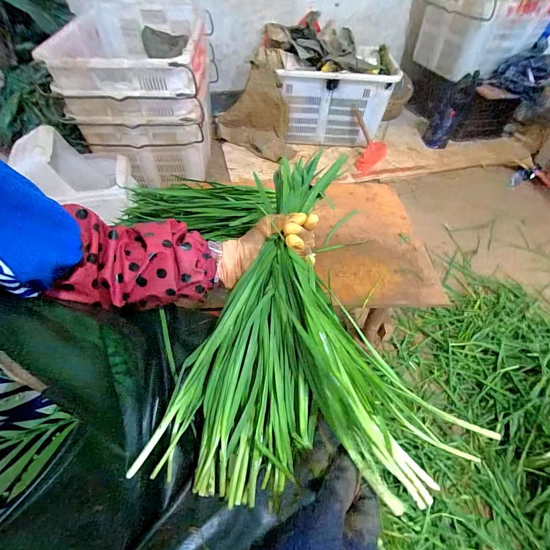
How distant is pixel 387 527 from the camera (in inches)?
21.59

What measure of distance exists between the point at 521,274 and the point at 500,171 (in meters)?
0.726

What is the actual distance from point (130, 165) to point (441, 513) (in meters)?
1.407

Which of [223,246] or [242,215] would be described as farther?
[242,215]

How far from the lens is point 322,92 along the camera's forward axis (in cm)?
134.8

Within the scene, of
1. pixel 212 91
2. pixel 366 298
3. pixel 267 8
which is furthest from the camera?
pixel 212 91

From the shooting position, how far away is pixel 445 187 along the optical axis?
1.366 m

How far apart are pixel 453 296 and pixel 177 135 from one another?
1113 millimetres

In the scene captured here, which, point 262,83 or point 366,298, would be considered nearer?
point 366,298

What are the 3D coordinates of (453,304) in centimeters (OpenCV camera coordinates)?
(57.4, 9.3, 93.6)

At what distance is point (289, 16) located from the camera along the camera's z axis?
57.96 inches

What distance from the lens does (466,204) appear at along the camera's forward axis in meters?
1.289

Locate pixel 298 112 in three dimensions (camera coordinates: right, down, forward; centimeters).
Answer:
(11.4, -79.3, 142.1)

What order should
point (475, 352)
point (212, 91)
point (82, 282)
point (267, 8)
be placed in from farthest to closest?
1. point (212, 91)
2. point (267, 8)
3. point (475, 352)
4. point (82, 282)

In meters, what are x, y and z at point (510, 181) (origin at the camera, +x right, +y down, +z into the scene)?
(1.104, -0.440, 1.364)

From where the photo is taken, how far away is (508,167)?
1500 mm

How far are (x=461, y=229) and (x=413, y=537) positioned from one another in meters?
1.064

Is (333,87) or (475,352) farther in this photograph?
(333,87)

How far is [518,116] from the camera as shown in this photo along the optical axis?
164.3 centimetres

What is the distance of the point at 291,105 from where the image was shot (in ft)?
4.572

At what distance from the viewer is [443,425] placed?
2.376 ft

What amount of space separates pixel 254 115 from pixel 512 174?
1.285 metres

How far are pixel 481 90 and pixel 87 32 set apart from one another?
1833mm
